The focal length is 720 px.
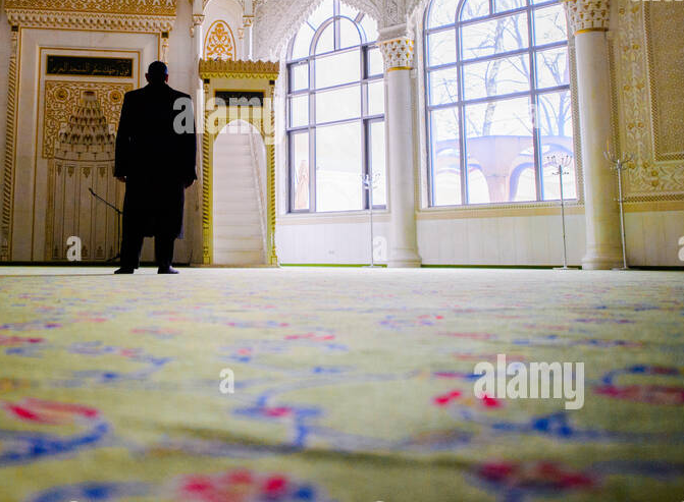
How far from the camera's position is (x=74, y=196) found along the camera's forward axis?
8587mm

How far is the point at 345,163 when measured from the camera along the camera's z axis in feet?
32.9

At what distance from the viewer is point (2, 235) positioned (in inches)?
322

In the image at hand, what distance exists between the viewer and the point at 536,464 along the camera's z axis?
1.97 feet

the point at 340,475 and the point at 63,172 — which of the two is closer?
the point at 340,475

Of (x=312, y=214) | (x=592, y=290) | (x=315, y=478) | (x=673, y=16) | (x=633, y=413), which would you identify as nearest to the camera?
(x=315, y=478)

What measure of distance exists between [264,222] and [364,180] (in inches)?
70.0

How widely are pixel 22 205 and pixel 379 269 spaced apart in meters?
4.30

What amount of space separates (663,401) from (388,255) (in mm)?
8144

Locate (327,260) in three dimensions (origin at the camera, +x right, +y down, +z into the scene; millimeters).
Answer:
(-224, 105, 9923)

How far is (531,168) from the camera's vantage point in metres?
8.29

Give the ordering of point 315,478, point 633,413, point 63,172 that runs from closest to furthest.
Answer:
point 315,478
point 633,413
point 63,172

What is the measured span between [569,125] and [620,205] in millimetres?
1050

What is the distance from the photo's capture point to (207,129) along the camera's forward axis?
8137 millimetres

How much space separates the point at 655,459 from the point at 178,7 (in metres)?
9.94

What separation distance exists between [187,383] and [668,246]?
283 inches

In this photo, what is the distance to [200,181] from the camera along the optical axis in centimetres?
839

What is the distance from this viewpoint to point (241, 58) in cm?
1066

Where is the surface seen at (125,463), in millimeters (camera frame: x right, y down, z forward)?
(-166, 162, 554)

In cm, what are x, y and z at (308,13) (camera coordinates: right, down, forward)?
(-49, -345, 1020)

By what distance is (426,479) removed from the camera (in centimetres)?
56

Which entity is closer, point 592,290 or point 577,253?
point 592,290

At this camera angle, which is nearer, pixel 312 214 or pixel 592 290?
pixel 592 290
